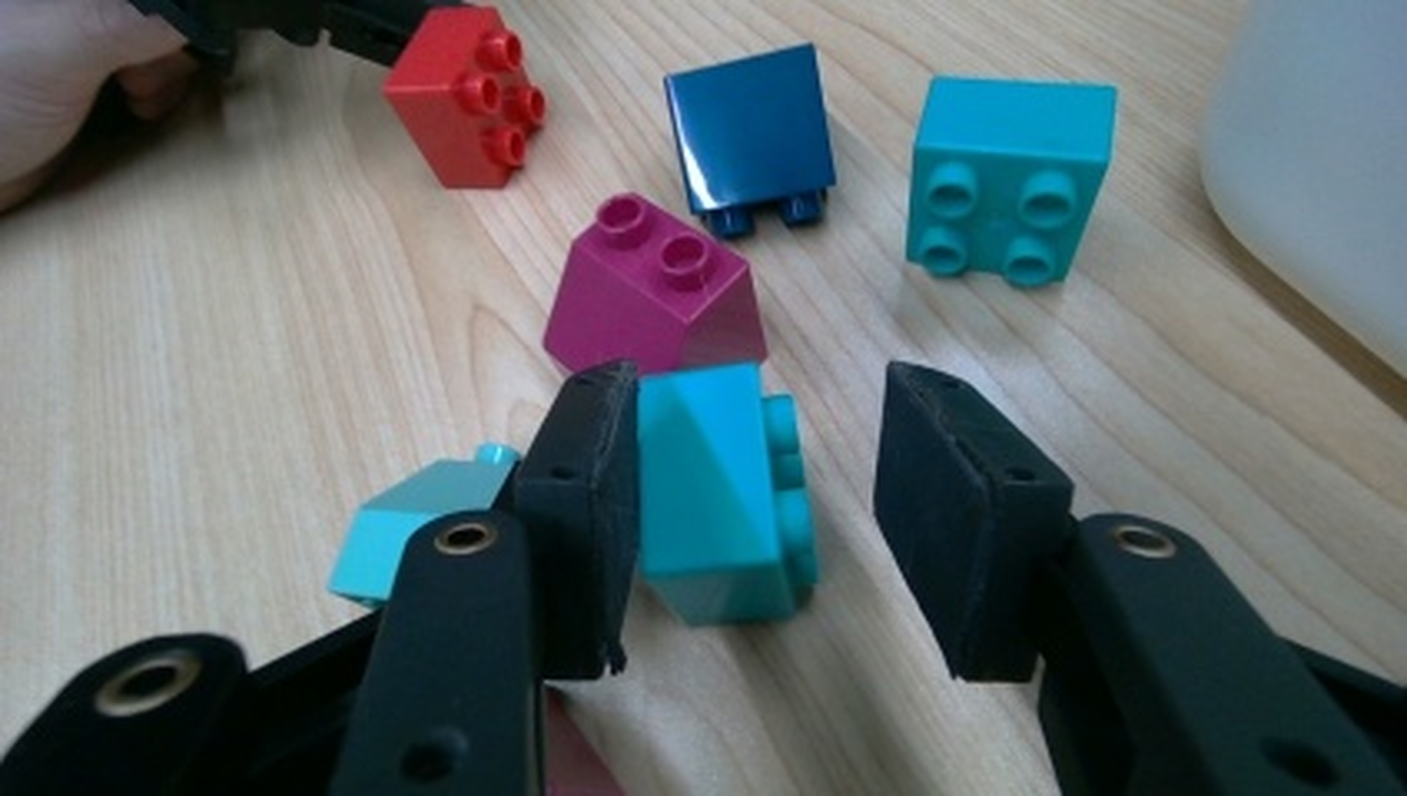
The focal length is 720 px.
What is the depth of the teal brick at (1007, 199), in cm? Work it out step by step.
True size ≈ 3.5 cm
Endpoints: (1001, 274), (1019, 83)
Apparent size = sqrt((1019 - 1001)^2 + (274 - 83)^2) = 192 px
Depth = focal length * true size / apparent size = 720 * 3.5 / 192 = 13.1 cm
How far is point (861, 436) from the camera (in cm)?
13.4
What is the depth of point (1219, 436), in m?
0.122
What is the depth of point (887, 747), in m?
0.108
